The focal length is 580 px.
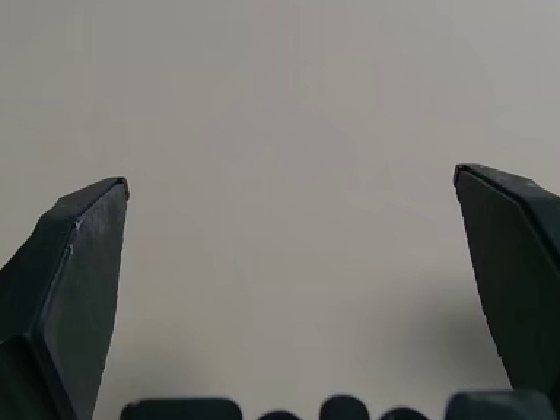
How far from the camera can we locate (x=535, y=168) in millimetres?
268

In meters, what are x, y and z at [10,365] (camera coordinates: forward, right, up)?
(0.077, -0.037, -0.021)

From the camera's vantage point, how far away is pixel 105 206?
0.361 ft

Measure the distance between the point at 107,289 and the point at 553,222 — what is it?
79 mm

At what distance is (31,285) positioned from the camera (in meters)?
0.08

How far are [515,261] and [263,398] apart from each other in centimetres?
10.9

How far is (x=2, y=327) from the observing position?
7.7 centimetres

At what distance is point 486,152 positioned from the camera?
0.28 meters

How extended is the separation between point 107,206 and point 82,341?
0.093ft

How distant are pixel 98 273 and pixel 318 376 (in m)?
0.11

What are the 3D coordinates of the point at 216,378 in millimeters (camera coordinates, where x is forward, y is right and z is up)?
(192, -21, -55)

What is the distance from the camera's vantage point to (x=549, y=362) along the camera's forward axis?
3.55 inches

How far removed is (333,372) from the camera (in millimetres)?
195

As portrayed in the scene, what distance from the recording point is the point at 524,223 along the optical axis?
0.10 metres

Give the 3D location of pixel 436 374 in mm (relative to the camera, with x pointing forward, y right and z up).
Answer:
(194, 51, -53)

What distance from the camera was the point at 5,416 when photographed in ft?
0.25
